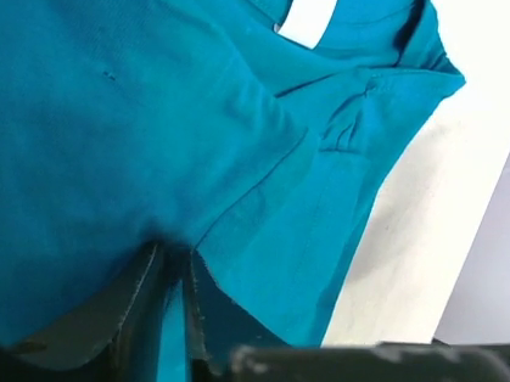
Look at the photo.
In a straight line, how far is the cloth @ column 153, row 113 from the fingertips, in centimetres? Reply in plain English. The separation between the fingertips and the cloth @ column 153, row 113 measures 4.5 centimeters.
